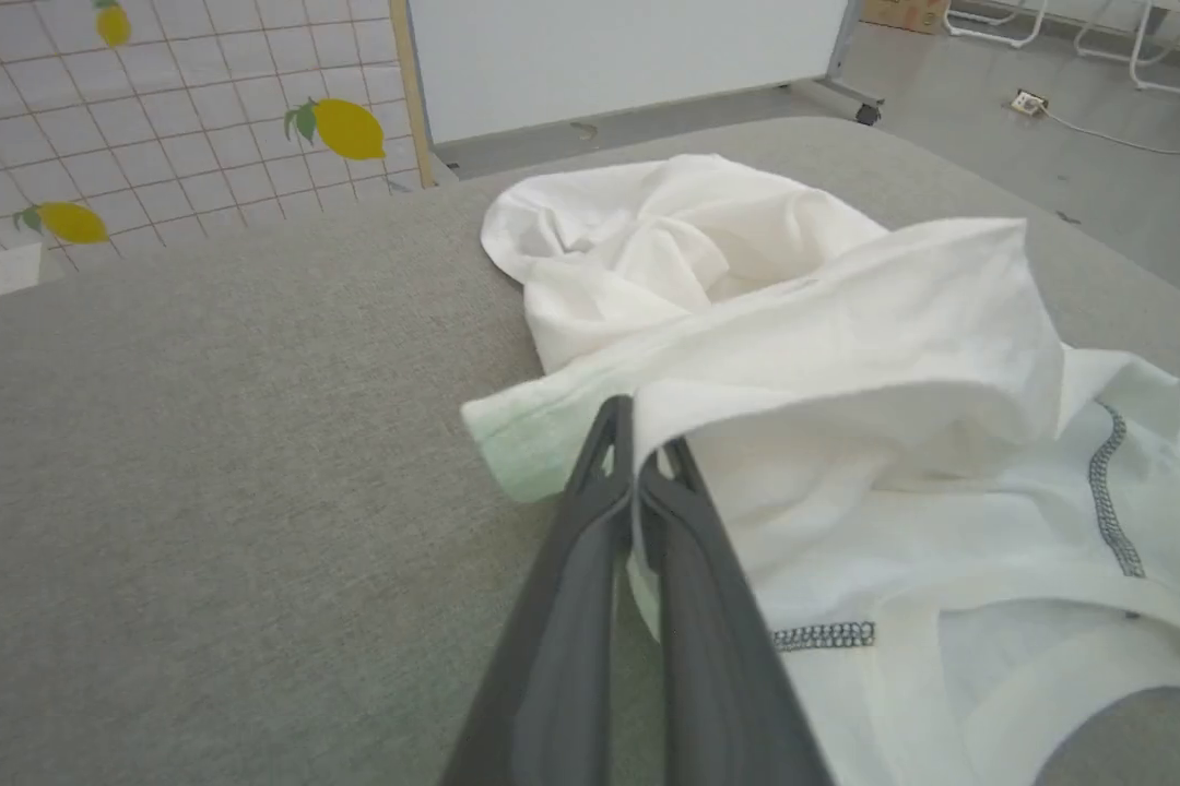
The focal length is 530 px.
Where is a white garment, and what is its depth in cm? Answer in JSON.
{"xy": [948, 460], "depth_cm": 18.1}
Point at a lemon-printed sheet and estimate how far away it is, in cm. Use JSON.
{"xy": [142, 123], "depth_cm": 59.8}
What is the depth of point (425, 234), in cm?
27.6
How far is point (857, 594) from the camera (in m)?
0.17
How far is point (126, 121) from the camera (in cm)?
58.8
